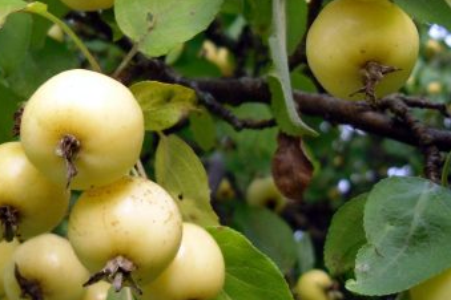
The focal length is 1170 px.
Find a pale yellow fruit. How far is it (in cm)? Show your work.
Position in the image: (83, 128)
Endpoints: (23, 116), (141, 140)
Size in pixels = sqrt((141 - 23)^2 + (140 - 116)^2) = 120 px
Real size: about 2.5 cm
Distance = focal length * real size / size in pixels = 1170 * 2.5 / 120 = 24.4 cm
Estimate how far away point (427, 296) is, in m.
0.27
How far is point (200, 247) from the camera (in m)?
0.27
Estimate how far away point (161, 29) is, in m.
0.29
